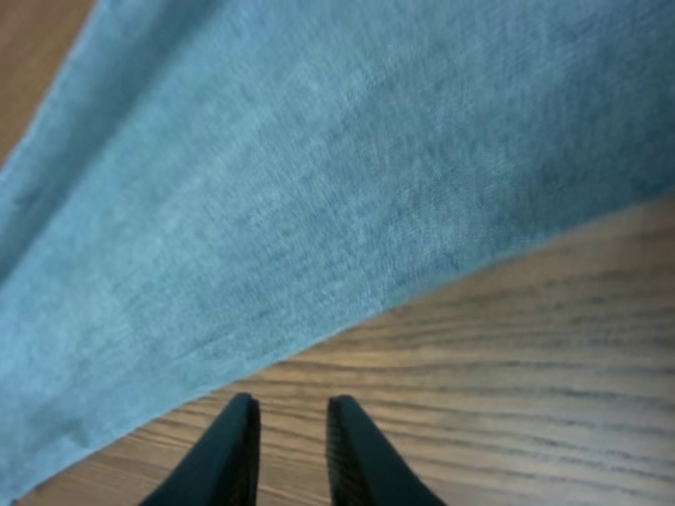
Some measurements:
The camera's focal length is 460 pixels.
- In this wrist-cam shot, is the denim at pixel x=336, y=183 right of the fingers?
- yes
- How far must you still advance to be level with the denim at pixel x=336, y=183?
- The denim at pixel x=336, y=183: 7.7 cm.
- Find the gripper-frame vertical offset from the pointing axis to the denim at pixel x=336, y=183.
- It's 2.8 cm up in the gripper's frame.
